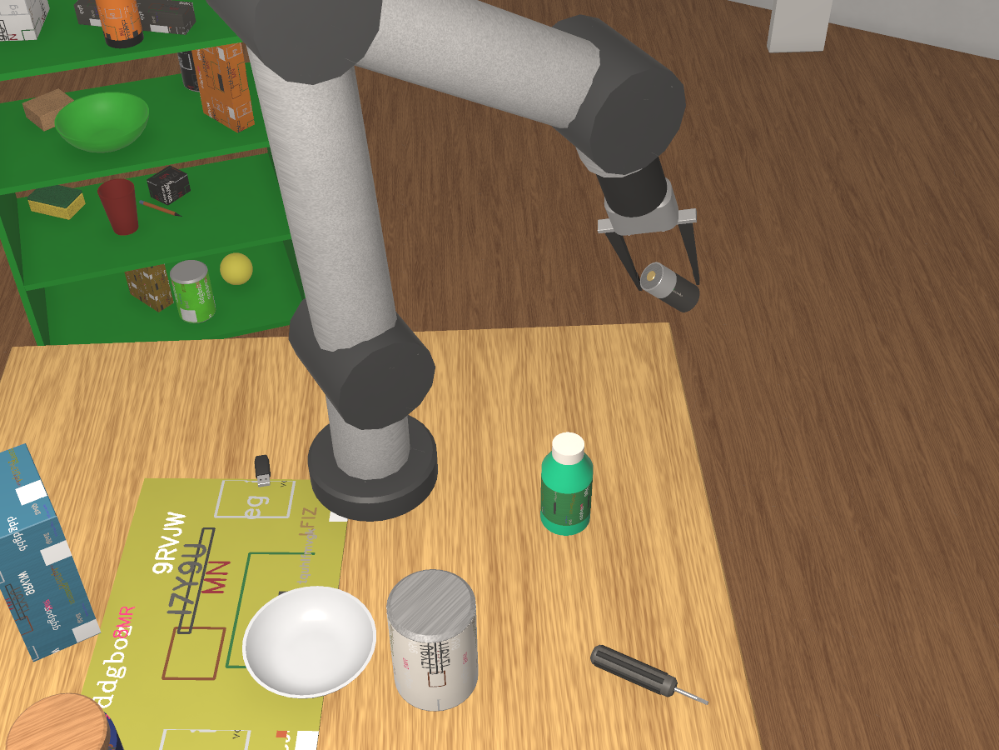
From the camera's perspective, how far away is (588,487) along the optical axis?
47.53 inches

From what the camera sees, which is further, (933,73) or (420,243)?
(933,73)

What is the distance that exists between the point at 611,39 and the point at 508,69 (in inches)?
4.78

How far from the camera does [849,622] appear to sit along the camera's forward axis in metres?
2.046

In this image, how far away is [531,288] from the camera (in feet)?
8.724

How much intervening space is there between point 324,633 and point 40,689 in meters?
0.251

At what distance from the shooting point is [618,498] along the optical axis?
50.24 inches

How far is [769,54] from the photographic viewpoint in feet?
10.987

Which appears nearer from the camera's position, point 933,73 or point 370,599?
point 370,599

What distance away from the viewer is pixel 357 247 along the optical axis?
1.052 metres

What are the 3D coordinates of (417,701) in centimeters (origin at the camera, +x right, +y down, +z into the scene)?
(-7.0, 27.9, 109.2)

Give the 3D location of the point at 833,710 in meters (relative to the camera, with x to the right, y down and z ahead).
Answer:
(0.506, 0.507, 1.930)

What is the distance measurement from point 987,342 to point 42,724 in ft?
6.844

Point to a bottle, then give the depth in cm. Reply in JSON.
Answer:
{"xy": [566, 486], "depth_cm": 119.2}

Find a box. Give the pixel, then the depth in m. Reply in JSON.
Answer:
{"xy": [38, 562], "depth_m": 1.069}

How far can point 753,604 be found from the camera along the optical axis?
2072mm

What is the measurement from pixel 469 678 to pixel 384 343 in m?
0.298

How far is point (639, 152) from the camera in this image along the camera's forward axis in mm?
1089
